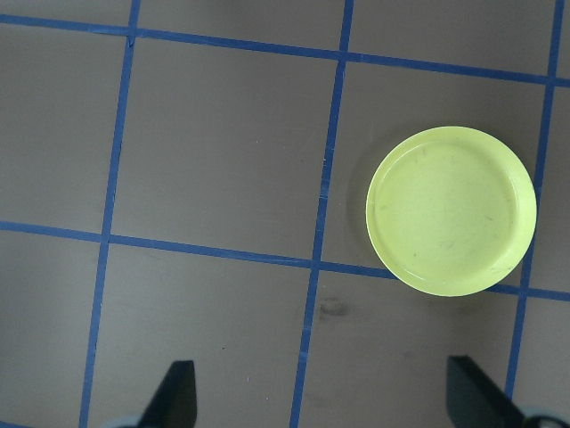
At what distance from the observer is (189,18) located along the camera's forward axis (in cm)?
46.6

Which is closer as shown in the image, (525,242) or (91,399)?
(525,242)

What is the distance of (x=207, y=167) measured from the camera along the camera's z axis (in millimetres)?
470

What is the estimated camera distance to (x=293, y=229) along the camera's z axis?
46.9 centimetres

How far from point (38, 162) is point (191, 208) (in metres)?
0.184

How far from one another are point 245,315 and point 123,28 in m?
0.356

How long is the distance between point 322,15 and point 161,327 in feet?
1.311

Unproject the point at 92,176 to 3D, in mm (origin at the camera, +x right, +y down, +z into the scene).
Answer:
(-226, -42, 473)

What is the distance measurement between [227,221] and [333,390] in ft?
0.751

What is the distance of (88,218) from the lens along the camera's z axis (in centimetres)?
47.4

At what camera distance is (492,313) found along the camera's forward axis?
466mm

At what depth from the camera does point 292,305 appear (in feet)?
1.546

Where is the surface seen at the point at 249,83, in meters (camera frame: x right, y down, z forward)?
(-0.044, -0.147, 0.466)

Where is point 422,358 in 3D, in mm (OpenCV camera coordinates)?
(153, 166, 469)

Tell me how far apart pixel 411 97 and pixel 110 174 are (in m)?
0.353

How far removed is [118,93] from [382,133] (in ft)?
0.999

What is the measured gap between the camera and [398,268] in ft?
1.500

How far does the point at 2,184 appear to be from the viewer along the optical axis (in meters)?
0.475

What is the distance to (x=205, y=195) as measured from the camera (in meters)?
0.470
